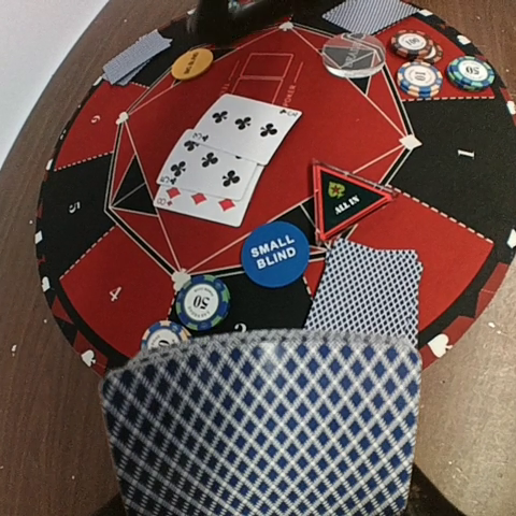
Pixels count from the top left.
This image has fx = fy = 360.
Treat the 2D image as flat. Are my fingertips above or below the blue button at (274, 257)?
Below.
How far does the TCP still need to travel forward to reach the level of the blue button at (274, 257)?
Approx. 16.8 centimeters.
